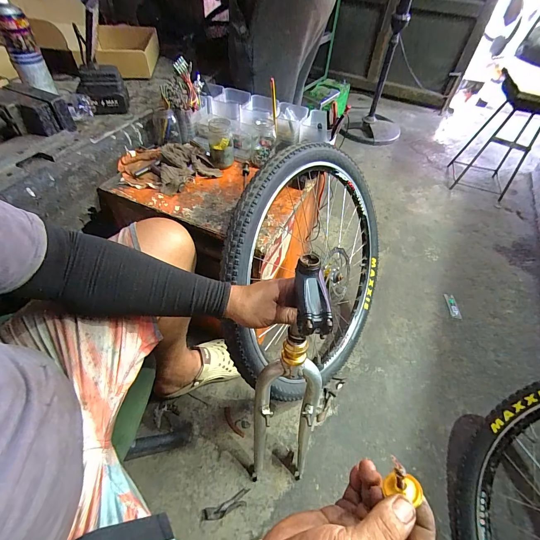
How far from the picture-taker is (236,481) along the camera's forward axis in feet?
2.468

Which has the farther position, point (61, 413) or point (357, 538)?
point (61, 413)

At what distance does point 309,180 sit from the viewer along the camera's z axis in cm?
75.9

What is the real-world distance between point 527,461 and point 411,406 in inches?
12.15

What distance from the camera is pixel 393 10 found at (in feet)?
5.379

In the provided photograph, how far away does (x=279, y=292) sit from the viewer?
0.466m

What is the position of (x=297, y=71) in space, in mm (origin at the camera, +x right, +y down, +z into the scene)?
(84, -613, 936)

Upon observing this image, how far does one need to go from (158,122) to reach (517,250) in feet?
5.083

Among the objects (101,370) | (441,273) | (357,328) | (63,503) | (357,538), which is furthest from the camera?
(441,273)

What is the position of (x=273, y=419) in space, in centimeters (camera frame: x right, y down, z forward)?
(1.0, 42.0, 85.4)

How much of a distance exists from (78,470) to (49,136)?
0.633 metres

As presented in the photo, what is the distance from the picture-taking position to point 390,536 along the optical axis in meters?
0.219

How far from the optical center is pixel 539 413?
689 millimetres

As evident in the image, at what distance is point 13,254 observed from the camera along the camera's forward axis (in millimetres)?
322

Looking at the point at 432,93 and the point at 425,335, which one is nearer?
the point at 425,335

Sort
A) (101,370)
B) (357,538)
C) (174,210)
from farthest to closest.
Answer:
1. (174,210)
2. (101,370)
3. (357,538)

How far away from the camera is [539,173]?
5.597ft

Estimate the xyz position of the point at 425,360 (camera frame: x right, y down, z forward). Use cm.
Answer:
(50.9, 29.6, 99.3)

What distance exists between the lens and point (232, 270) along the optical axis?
1.819 feet

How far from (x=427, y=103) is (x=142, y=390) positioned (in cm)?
262.5

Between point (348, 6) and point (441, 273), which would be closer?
point (441, 273)

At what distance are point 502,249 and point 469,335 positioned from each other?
0.568 m

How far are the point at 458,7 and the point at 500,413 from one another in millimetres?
2253
